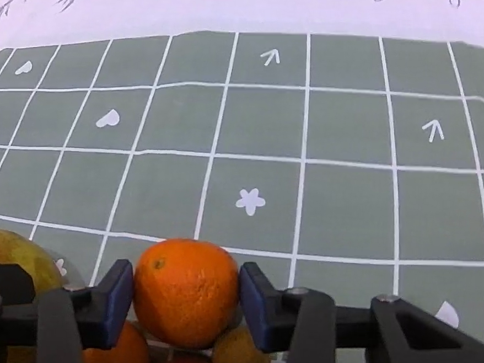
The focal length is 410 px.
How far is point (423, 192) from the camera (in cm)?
17.9
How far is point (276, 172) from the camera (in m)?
0.204
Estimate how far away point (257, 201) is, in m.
0.199
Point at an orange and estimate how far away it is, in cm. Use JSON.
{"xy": [186, 298], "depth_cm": 13.2}
